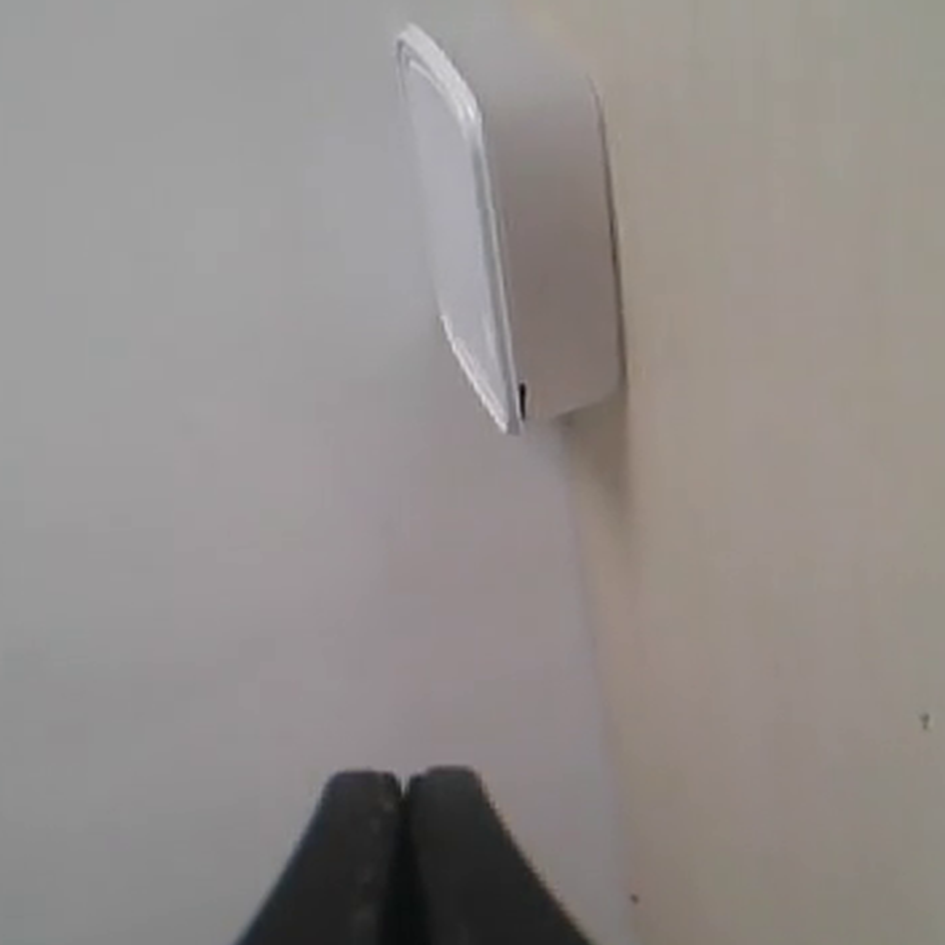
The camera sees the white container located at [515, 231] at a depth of 59.9 centimeters.
